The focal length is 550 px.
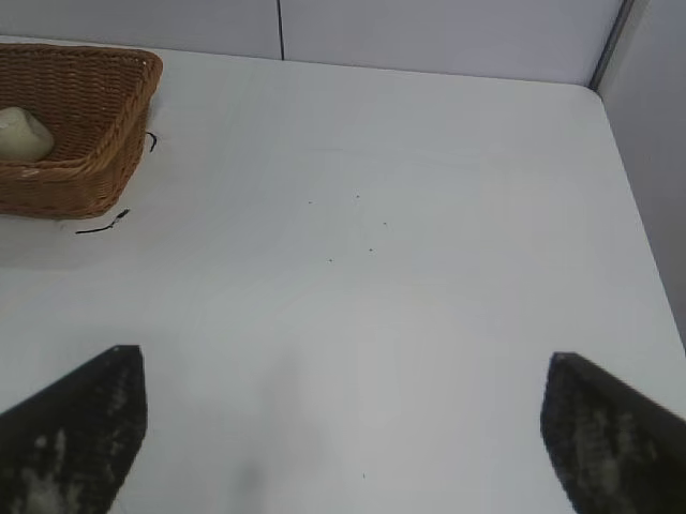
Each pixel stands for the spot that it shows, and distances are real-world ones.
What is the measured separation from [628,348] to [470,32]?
0.403 meters

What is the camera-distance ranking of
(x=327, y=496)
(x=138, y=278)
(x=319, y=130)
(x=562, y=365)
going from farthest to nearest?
1. (x=319, y=130)
2. (x=138, y=278)
3. (x=327, y=496)
4. (x=562, y=365)

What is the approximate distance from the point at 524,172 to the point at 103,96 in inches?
17.02

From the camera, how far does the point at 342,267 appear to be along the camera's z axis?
0.455 metres

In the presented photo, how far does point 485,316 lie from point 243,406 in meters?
0.191

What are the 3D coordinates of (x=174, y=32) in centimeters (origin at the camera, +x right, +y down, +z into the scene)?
(-21.3, -26.3, 68.5)

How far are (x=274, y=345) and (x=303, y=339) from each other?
2.1 centimetres

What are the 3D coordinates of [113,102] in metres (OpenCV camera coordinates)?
(-0.239, -0.146, 0.568)

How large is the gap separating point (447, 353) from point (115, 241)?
29.0cm

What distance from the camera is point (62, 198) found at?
18.05 inches

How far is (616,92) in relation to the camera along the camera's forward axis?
63.5 centimetres

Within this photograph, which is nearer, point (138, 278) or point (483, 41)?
point (138, 278)

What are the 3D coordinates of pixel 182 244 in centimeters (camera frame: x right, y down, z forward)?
(-13.9, 0.0, 46.9)

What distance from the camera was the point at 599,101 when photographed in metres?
0.644

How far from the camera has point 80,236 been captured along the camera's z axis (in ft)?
1.553

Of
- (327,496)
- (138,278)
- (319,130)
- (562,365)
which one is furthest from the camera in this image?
(319,130)

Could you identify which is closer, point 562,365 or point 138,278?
point 562,365

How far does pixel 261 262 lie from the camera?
1.500ft

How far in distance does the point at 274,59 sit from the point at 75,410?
65.8cm

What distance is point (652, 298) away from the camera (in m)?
0.442

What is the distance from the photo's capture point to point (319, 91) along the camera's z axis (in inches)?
25.39

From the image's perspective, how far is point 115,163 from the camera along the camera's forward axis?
46.5 cm

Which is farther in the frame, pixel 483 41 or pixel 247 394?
pixel 483 41
